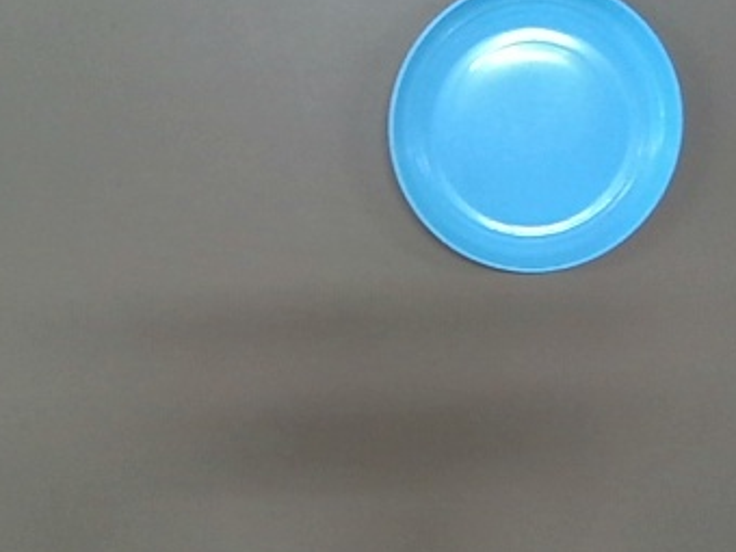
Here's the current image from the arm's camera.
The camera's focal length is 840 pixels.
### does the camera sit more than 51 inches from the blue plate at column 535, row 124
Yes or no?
no

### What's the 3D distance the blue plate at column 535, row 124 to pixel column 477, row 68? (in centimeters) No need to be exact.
roughly 6 centimeters

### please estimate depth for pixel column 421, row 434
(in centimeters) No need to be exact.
Around 63 centimeters.

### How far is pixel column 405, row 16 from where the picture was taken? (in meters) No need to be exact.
Looks like 0.57 meters.

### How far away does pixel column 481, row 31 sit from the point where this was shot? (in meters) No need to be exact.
About 0.56 meters from the camera.

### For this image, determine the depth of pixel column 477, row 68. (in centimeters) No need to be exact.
57 centimeters or so.

